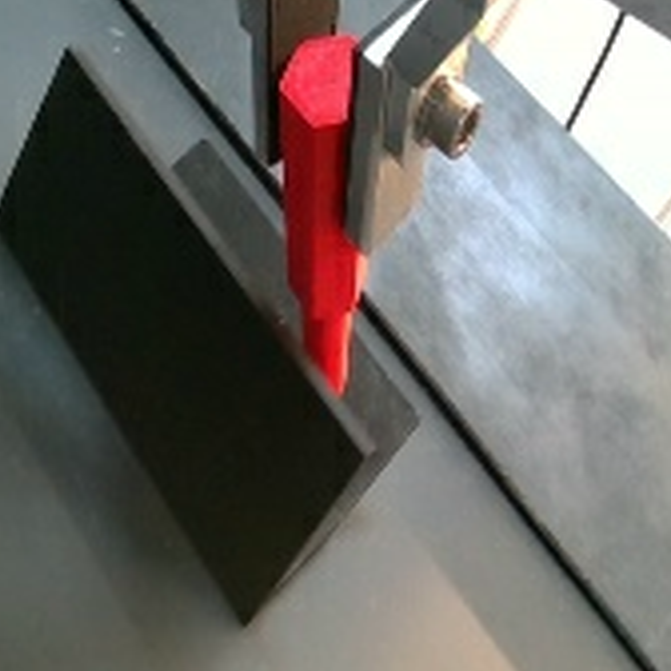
Input: If I'm looking through this camera, how far away is the fixture seen at 145,341? In centimeters, please. No need to be exact. Just the number.
Output: 16
Input: More than 29 centimeters between the camera and pixel 277,41? Reply YES or NO.
Output: NO.
Input: Say which is more distant from the camera: pixel 261,337 or pixel 641,401.
Output: pixel 641,401
Input: Looking at this photo, what's the depth of pixel 181,85? In centimeters, please. No need to be exact. Just the number.
Output: 42
